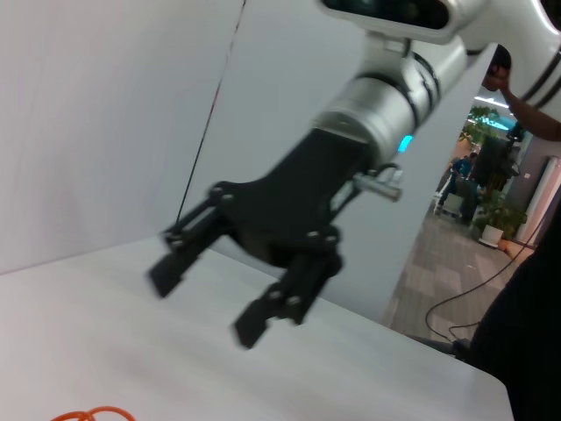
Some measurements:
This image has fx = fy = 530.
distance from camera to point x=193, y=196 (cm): 91.5
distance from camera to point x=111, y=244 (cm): 75.5
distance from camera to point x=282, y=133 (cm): 86.1
